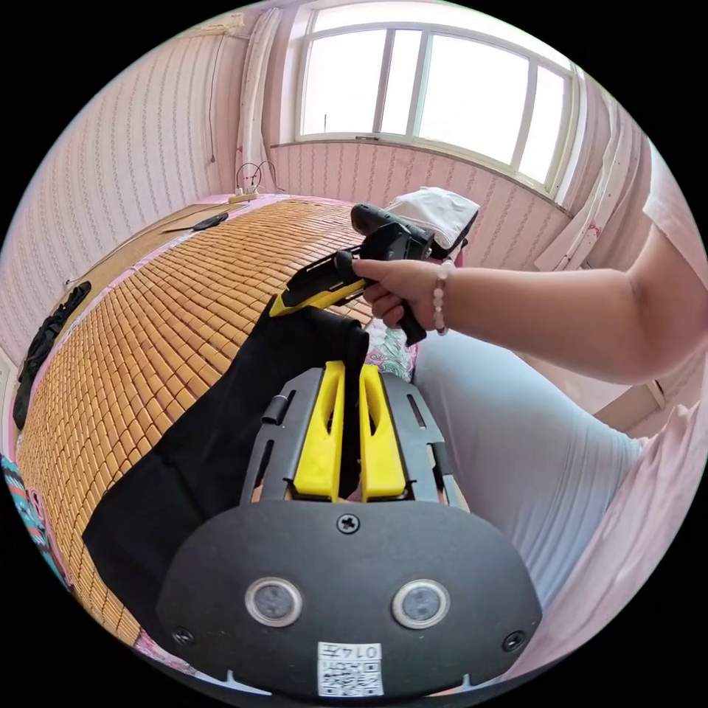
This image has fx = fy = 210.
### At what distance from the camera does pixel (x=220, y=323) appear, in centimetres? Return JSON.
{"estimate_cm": 30.0}

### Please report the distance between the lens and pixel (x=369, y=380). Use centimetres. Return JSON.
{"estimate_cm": 10.7}

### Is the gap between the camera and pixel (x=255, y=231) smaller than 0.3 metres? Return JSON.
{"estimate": false}

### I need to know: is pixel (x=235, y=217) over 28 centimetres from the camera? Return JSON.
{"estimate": true}

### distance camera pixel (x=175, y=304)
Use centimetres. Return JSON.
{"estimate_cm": 33.1}

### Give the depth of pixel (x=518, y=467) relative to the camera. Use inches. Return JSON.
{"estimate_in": 5.4}

